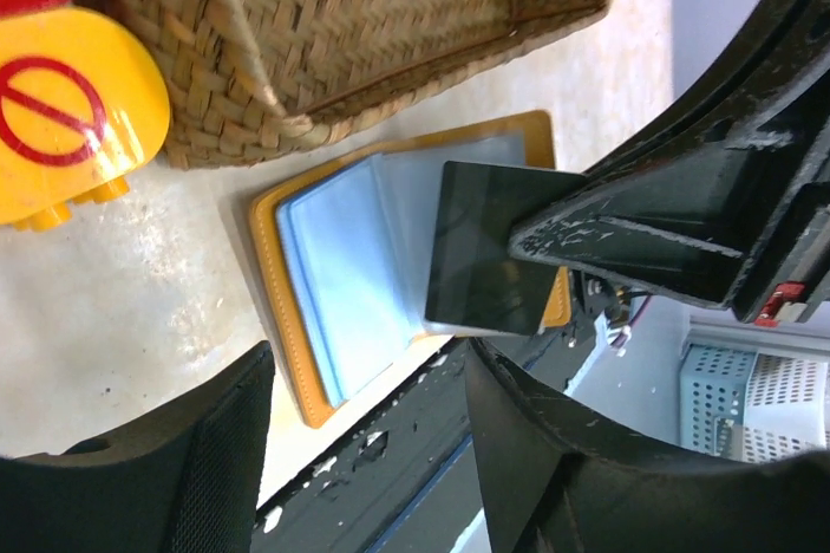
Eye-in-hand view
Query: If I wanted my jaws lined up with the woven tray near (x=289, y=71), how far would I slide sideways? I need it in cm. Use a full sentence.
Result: With respect to the gripper tips, the lateral displacement of the woven tray near (x=289, y=71) is 3 cm to the left.
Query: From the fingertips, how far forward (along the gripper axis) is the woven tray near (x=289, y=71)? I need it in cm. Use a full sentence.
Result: The approach-axis offset between the TCP and the woven tray near (x=289, y=71) is 11 cm.
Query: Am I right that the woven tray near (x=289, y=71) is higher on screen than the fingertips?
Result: Yes.
